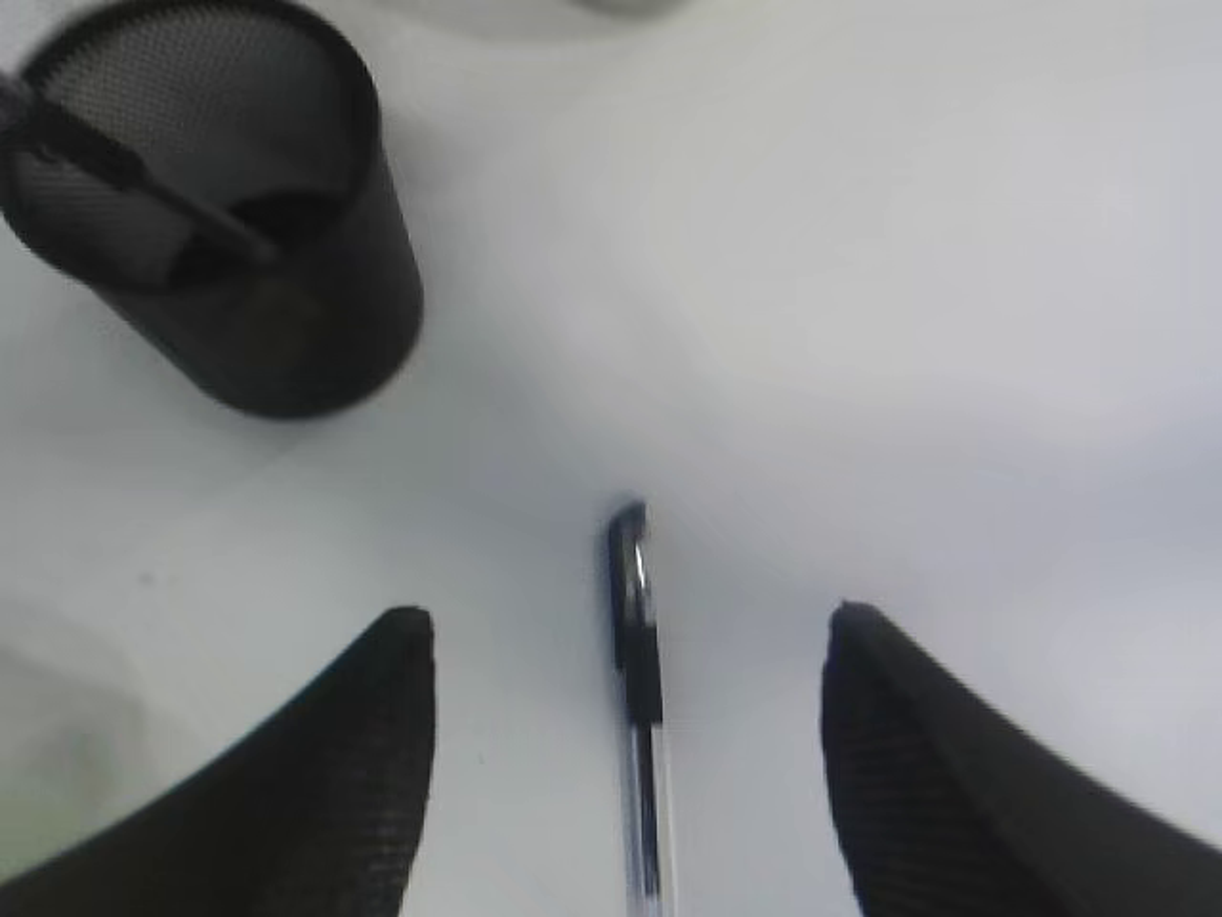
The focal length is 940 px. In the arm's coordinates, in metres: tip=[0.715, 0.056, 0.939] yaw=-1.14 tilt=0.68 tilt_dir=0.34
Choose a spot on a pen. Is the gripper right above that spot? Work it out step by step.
Pen: at (638, 660)
Going straight down, the gripper lands at: (580, 702)
Offset right in the image ~ 0.017 m
Offset up in the image ~ 0.012 m
Image right, in the arm's axes = (cos(yaw), sin(yaw)) = (cos(-1.14), sin(-1.14)) = (0.418, -0.909)
Image up, in the arm's axes = (-sin(yaw), cos(yaw)) = (0.909, 0.418)
Move = offset right * image right + offset up * image up = 0.017 * (0.418, -0.909) + 0.012 * (0.909, 0.418) = (0.018, -0.010) m
Target = tip + move = (0.715, 0.056) + (0.018, -0.010) = (0.733, 0.046) m
Length of the move = sqrt(0.018**2 + (-0.010)**2) = 0.021 m
Lined up (within 0.02 m)? 0.021 >= 0.02, so no
